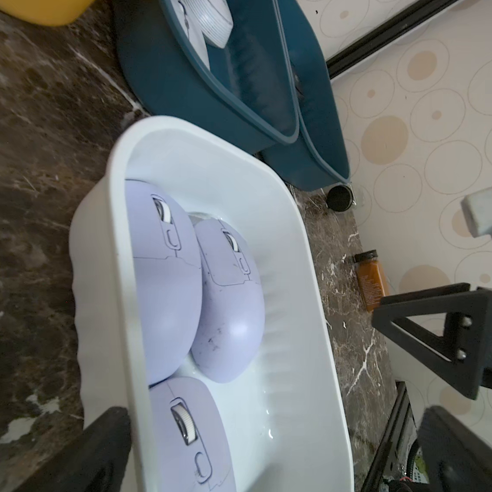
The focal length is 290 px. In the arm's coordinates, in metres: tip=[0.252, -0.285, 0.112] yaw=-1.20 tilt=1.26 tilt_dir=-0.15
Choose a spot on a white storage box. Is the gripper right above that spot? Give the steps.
White storage box: pixel (280, 406)
Spot straight below the gripper: (102, 424)
Gap right in the image ≈ 0.133 m
Gap up in the image ≈ 0.013 m
Image right, in the arm's axes = (cos(yaw), sin(yaw)) = (cos(-1.20), sin(-1.20)) = (0.362, -0.932)
Image up, in the arm's axes = (-sin(yaw), cos(yaw)) = (0.932, 0.362)
Move = gap right · image right + gap up · image up = 0.133 · (0.362, -0.932) + 0.013 · (0.932, 0.362) = (0.060, -0.119) m
New position = tip + move = (0.252, -0.285) + (0.060, -0.119) = (0.312, -0.404) m
Distance to move = √(0.060² + (-0.119)²) = 0.133 m
Lined up (within 0.02 m)? 0.133 ≥ 0.02, so no
